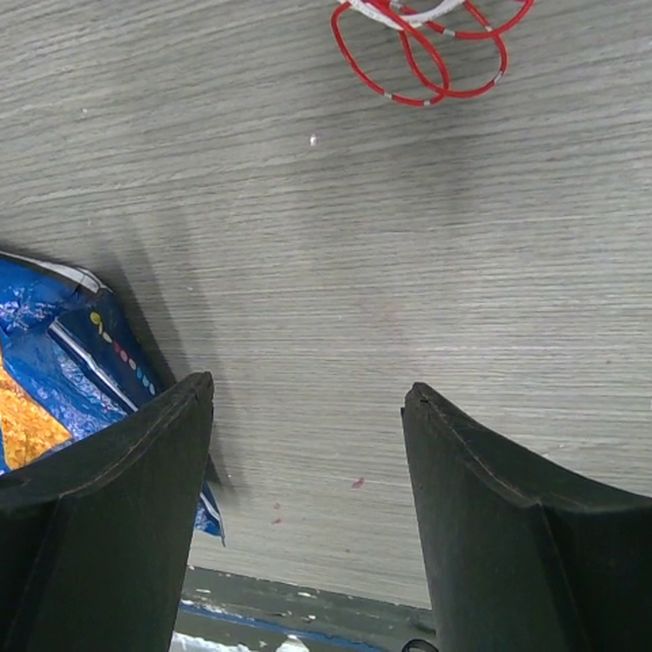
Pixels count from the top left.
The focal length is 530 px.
Would the gripper still be short of the blue chip bag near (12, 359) after advancing 5 inches in the direction it points? (Y/N)
N

Does the blue chip bag appear on the left or right relative to the tool tip?
left

